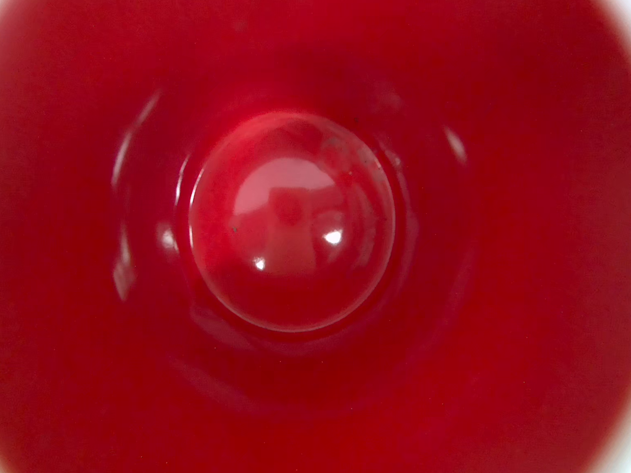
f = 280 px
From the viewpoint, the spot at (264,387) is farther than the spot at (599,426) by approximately 3.8 cm.
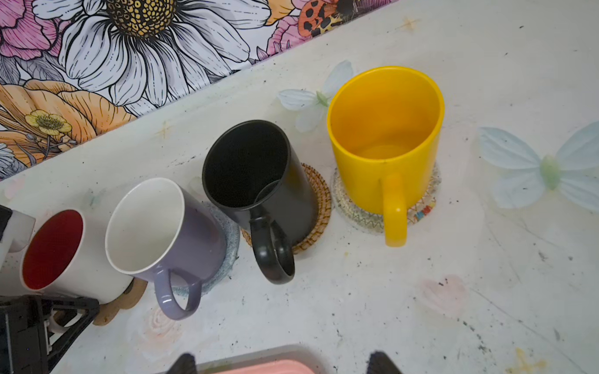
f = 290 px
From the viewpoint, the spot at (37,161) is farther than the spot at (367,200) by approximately 30.6 cm.
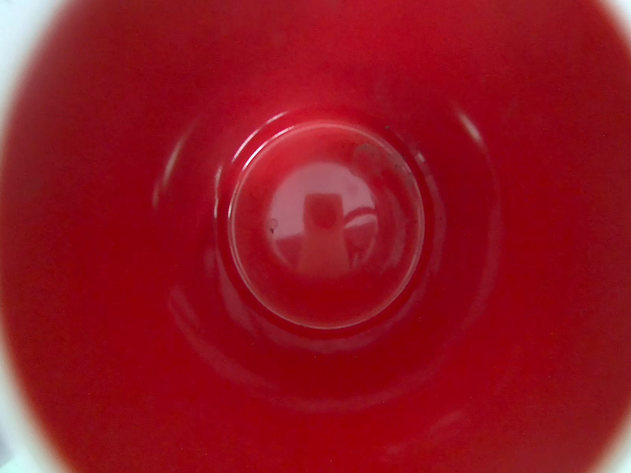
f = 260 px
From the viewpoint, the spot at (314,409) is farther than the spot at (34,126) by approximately 3.1 cm.
